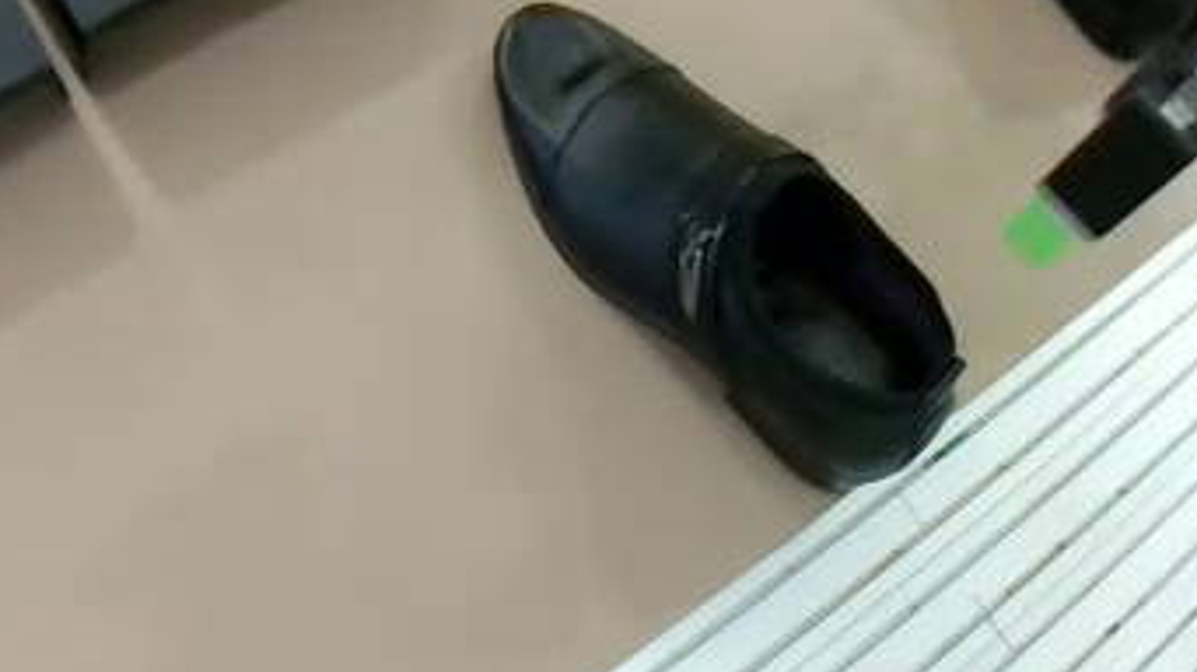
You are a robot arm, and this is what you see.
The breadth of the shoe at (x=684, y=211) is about 9.8 cm.
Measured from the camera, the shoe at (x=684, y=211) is 51.6 cm away.
